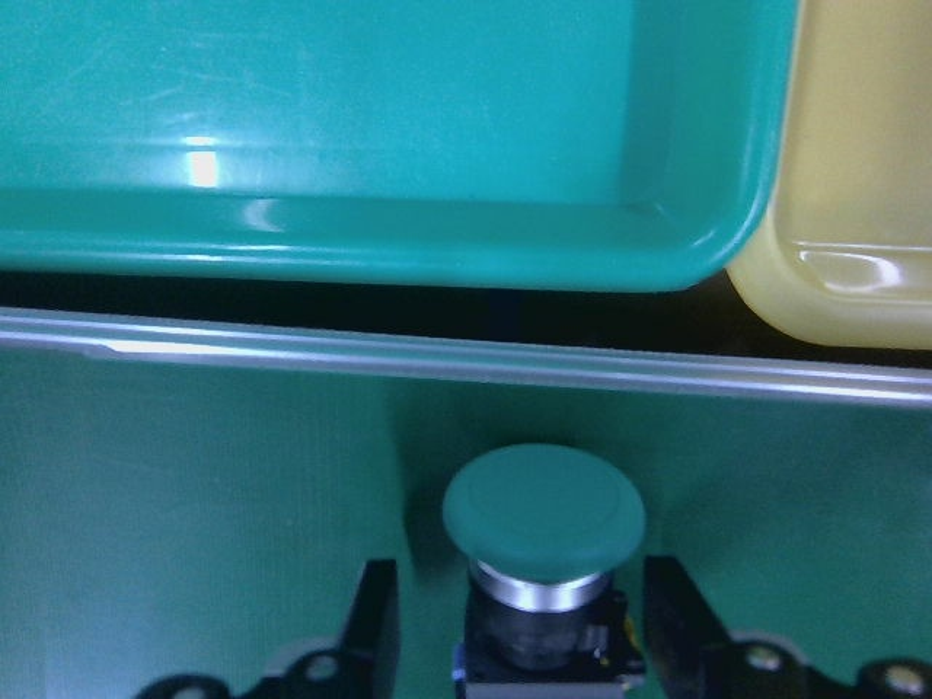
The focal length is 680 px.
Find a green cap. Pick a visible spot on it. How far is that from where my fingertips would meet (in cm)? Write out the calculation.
Where the fingertips would meet: pixel (518, 593), depth ≈ 16.0 cm
Green cap: pixel (545, 513), depth ≈ 13.7 cm
Forward = object depth - fingertip depth = 13.7 - 16.0 = -2.3 cm
Right of the fingertips ≈ 0.4 cm
Down from the fingertips ≈ -2.5 cm
Distance = √(forward² + right² + down²) = √((-2.3)² + 0.4² + (-2.5)²) = 3.4 cm
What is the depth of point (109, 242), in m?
0.179
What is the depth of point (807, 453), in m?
0.146
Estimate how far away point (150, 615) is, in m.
0.161
